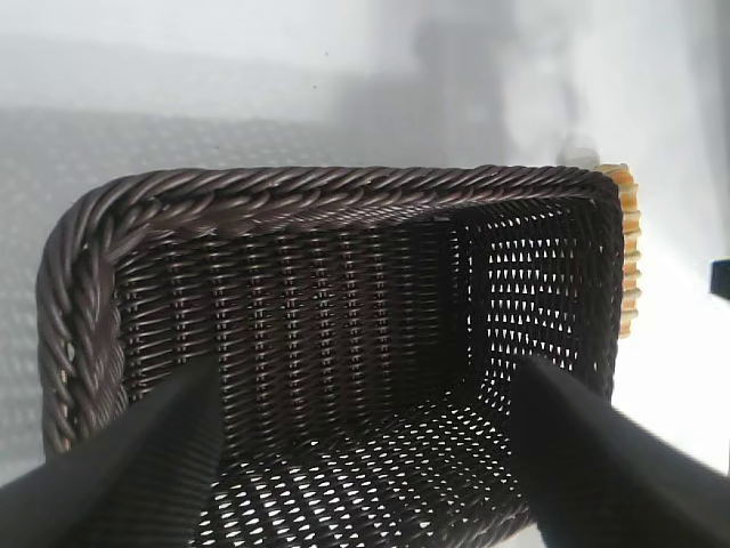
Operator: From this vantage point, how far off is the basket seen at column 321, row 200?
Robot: 21.4 cm
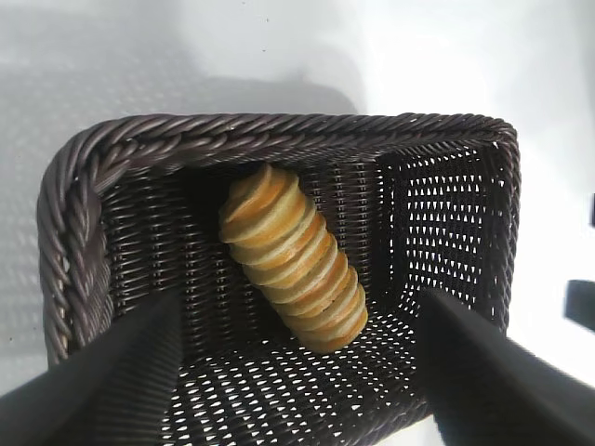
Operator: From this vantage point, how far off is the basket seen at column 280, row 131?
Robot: 21.5 cm
